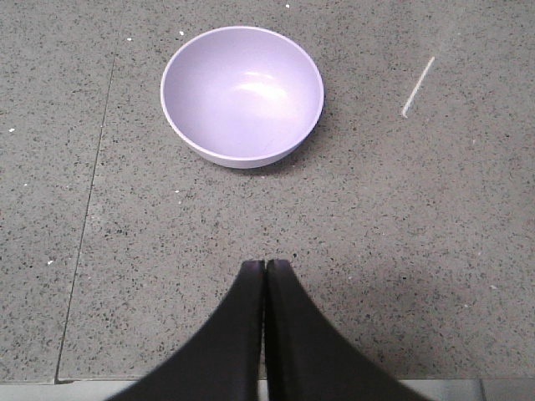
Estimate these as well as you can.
how far left right up down to get on the bowl
[mm] A rough figure will do. Digits only. Use signs: + is right and down.

-21, -17

In gripper-forward terms, how far away is the bowl from the tips in mm? A rough figure will do. Digits only.

297

